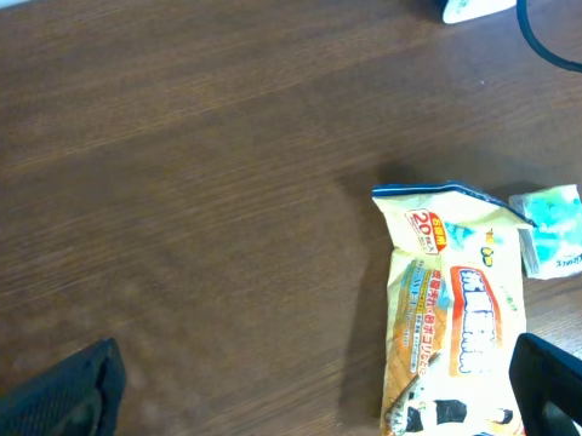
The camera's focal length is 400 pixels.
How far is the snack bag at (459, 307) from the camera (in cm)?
32.0
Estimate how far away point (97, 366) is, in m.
0.09
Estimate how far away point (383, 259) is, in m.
0.35
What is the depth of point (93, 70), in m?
0.35
